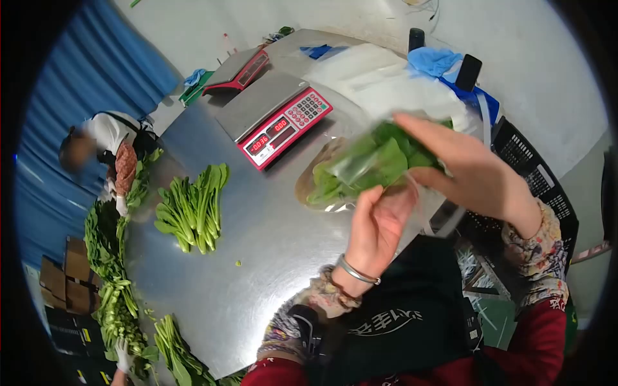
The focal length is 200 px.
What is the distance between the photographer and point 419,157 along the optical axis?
226mm

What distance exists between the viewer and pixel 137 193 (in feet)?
2.339

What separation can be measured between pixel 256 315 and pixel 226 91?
3.391ft

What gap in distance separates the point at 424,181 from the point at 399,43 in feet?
2.880

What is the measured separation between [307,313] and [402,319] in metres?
0.157

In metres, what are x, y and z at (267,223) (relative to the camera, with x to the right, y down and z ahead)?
(-0.127, 0.072, 0.513)

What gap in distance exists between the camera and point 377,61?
619 mm

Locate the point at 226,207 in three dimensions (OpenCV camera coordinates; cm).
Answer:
(-27.4, 3.5, 56.7)

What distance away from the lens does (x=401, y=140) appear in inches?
8.83

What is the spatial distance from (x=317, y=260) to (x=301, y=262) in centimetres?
3.9

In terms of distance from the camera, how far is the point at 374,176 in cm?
24.3

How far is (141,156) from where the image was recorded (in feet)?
2.777

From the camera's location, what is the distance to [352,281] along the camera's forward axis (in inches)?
9.30

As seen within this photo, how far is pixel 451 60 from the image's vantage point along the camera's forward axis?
0.474m

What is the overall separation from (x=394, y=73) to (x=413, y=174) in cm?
63.8

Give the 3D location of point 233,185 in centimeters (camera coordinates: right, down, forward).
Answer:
(-26.3, -3.2, 60.0)

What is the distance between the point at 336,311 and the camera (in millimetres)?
250
